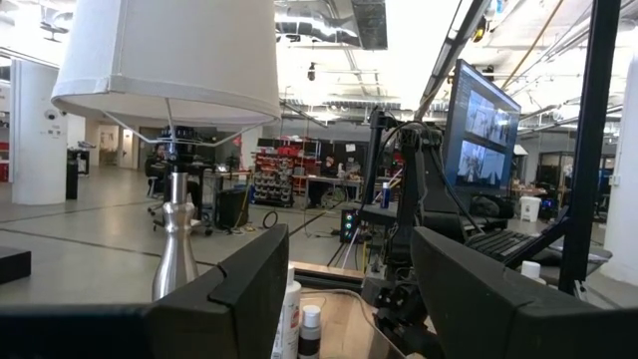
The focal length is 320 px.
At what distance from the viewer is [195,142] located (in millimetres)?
454

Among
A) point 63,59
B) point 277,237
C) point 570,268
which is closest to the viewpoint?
point 277,237

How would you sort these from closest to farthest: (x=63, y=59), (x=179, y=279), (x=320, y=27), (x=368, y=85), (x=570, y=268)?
(x=63, y=59) < (x=179, y=279) < (x=570, y=268) < (x=320, y=27) < (x=368, y=85)

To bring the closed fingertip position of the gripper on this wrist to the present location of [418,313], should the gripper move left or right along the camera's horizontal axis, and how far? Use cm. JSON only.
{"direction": "right", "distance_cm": 12.5}

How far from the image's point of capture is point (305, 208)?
18.278ft

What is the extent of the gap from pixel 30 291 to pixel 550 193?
21.306 ft

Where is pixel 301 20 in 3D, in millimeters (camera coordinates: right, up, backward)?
(-237, 1900, -3761)

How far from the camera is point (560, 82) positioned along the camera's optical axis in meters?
4.832

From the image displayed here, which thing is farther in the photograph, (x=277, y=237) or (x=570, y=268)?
(x=570, y=268)

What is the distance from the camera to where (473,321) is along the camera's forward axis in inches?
2.83

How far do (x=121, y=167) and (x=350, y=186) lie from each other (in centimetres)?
435.1

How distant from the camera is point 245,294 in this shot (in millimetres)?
64

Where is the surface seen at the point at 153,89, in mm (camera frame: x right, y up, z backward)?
(-169, 93, -320)

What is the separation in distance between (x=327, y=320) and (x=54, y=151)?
17.801 ft

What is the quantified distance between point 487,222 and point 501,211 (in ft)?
0.386

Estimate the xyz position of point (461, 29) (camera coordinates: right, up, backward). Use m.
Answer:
(1.271, 1.399, -2.920)

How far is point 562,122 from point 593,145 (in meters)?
5.458

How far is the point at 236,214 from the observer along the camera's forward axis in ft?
14.918

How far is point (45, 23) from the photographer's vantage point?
99.31 inches

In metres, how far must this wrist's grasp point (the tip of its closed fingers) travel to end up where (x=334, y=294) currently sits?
0.716

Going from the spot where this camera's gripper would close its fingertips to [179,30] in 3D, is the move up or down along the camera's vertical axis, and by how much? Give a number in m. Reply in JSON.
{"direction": "up", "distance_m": 0.181}

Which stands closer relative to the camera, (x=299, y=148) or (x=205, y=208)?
(x=205, y=208)

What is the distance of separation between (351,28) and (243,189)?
2.557 metres

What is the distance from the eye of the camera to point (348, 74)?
549.8 centimetres

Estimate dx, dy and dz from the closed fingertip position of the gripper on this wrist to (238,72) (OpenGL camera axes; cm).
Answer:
(-10.7, 14.7, -26.5)

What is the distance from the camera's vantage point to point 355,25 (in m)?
3.673

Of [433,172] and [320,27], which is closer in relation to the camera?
[433,172]
